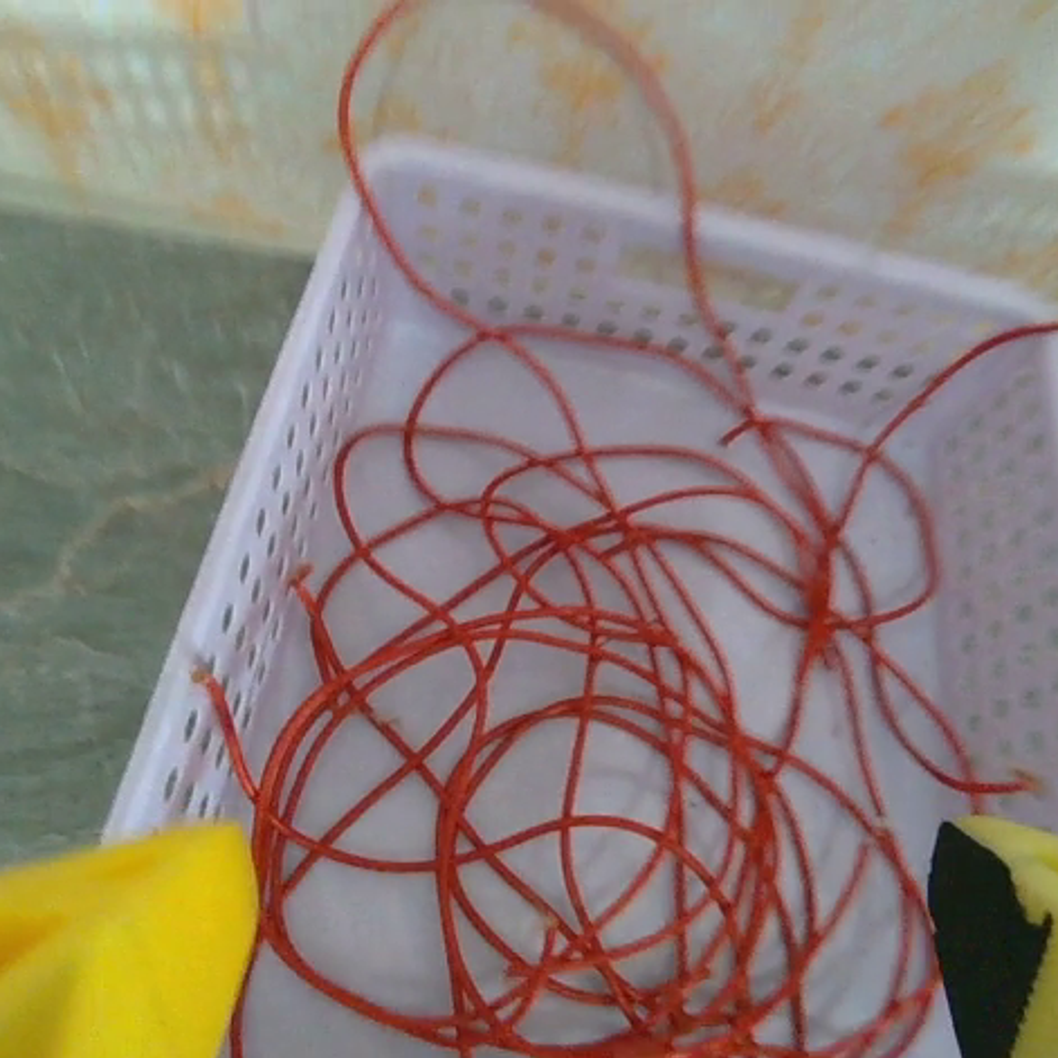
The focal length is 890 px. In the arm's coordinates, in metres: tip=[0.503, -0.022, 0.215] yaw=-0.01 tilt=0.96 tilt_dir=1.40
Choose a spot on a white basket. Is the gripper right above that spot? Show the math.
White basket: at (845, 326)
Where the gripper would land: (451, 958)
Error right in the picture ≈ 0.133 m
Error up in the picture ≈ 0.217 m
Picture right, in the arm's axes = (cos(yaw), sin(yaw)) = (cos(-0.01), sin(-0.01)) = (1.000, -0.010)
Picture up, in the arm's axes = (-sin(yaw), cos(yaw)) = (0.010, 1.000)
Move = error right × picture right + error up × picture up = 0.133 × (1.000, -0.010) + 0.217 × (0.010, 1.000) = (0.135, 0.216) m
Target = tip + move = (0.503, -0.022) + (0.135, 0.216) = (0.638, 0.194) m
Distance to move = √(0.135² + 0.216²) = 0.255 m
Lined up (within 0.02 m)? 0.255 ≥ 0.02, so no
